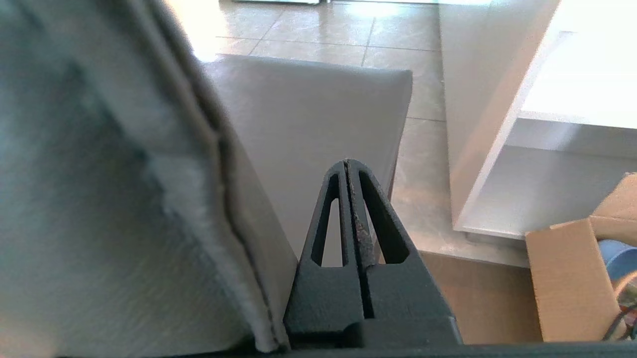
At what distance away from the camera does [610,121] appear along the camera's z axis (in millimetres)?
524

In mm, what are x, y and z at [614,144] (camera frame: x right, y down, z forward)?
(762, -93, 827)

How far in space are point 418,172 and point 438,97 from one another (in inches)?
18.93

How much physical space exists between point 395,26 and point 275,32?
72.0cm

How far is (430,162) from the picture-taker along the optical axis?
3.660 feet

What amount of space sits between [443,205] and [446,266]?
0.211m

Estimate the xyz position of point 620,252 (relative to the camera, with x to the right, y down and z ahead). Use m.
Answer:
(0.608, 0.148, 0.649)

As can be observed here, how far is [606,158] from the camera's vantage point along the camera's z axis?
0.857 m

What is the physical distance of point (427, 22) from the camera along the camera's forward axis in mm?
1919

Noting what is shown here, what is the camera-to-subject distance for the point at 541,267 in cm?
71.1

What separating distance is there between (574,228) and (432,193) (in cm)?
38.0

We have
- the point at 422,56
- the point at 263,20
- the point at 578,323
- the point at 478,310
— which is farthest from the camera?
the point at 263,20

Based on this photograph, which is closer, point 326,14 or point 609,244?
point 609,244

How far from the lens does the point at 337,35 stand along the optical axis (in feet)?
6.081

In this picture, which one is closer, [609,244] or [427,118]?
[609,244]

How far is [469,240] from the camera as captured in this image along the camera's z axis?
35.29 inches

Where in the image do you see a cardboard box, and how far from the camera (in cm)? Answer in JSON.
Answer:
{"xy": [577, 278], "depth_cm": 64.0}

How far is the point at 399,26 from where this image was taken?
1.895 meters
